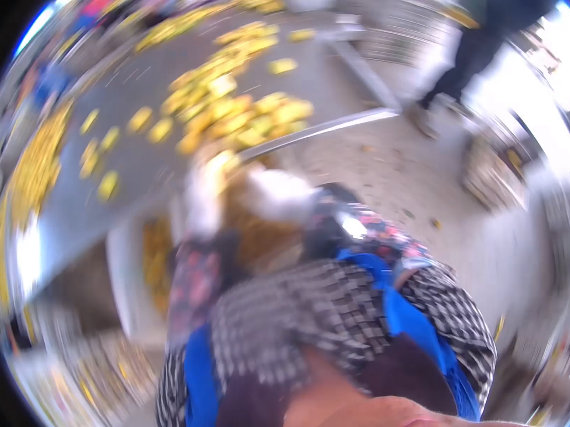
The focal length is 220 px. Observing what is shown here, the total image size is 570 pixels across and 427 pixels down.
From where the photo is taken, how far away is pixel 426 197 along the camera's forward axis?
902mm

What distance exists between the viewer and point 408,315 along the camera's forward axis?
183 millimetres

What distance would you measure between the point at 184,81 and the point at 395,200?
97.9 centimetres

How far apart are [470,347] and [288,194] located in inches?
12.49

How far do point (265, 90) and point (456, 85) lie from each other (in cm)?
110.9

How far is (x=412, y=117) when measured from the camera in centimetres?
96.0

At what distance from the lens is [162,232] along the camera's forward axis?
0.843 m

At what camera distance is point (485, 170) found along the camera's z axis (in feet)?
2.541

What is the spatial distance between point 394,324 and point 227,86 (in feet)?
2.183

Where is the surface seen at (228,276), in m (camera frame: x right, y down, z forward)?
(-0.099, 0.108, 0.363)

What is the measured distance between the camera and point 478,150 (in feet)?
2.671

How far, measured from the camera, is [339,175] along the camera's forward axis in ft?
3.114

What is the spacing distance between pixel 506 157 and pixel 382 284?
1.200 m

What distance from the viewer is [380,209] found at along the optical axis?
0.911 metres

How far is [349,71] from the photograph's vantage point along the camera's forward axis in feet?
1.917

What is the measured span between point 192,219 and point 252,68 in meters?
0.569

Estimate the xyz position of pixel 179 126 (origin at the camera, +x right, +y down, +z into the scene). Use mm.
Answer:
(-301, -240, 528)

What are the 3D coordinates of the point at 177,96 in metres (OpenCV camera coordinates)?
(-0.342, -0.358, 0.547)
